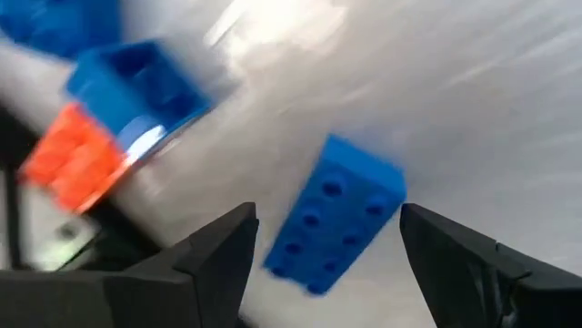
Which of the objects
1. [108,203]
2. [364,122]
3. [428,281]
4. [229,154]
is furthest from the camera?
[108,203]

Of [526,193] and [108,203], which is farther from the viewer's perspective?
[108,203]

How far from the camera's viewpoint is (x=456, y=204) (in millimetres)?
114

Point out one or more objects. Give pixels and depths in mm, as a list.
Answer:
- blue eight-stud brick [336,214]: 108 mm

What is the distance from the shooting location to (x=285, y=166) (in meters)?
0.125

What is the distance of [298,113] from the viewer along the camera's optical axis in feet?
0.366

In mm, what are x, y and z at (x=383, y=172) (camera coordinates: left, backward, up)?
(-32, -105, -2)

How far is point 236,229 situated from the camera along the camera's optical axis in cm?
8.5

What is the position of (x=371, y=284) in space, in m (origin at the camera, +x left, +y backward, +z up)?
(-0.039, -0.148, -0.059)

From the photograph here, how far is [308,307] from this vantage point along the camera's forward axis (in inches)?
6.72

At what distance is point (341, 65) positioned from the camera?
0.099 metres

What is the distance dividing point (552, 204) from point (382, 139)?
6.5 cm

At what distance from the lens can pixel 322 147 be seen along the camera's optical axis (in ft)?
0.380

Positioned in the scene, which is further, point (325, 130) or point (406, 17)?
point (325, 130)

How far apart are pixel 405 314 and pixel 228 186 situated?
0.371ft

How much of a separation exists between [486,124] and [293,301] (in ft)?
0.441

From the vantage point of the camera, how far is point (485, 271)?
0.062 m
